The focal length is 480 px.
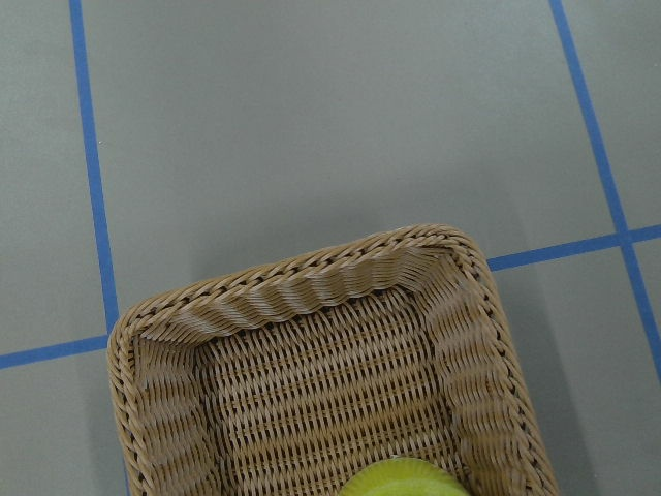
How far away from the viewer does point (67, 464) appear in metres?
0.352

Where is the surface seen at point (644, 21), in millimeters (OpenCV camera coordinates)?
(265, -193, 401)

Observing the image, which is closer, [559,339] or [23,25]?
[559,339]

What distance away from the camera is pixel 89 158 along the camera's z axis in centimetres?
38.8

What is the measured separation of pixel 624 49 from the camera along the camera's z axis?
397 millimetres

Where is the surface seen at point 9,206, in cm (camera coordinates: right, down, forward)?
(-25.7, -3.5, 38.3)

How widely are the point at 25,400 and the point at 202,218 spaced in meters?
0.190

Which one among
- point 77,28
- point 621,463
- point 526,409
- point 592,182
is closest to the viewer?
point 526,409

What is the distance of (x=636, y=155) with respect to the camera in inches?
15.10

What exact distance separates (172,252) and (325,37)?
21.8 cm

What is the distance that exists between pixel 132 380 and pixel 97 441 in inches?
3.82

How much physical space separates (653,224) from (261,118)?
0.322 metres

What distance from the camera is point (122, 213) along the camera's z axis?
38.1 cm

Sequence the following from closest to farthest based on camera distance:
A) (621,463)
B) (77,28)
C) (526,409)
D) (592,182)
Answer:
(526,409) → (621,463) → (592,182) → (77,28)

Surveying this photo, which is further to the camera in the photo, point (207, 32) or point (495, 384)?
point (207, 32)

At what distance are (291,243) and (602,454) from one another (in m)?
0.277

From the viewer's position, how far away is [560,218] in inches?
14.81

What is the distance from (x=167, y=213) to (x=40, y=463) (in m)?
0.207

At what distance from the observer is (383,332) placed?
1.152 feet

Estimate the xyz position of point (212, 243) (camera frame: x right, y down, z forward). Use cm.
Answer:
(-9.3, -0.5, 37.6)

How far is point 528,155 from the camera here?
384 millimetres

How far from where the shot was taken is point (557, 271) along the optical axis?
1.213 feet
